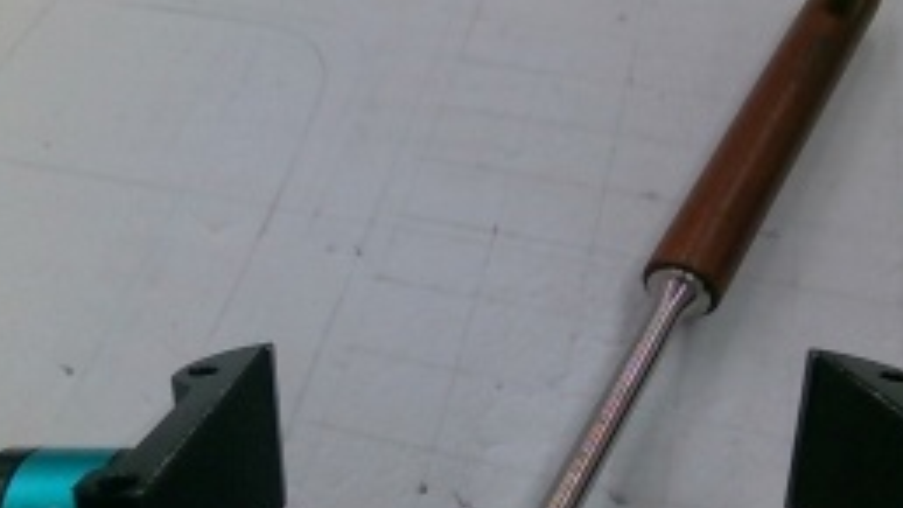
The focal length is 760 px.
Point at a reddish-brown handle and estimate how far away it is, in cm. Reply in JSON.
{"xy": [712, 232], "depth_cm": 16.0}
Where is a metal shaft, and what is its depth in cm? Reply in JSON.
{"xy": [680, 292], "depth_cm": 15.6}
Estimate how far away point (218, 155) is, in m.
0.20
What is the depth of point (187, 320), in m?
0.17
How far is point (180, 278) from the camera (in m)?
0.18
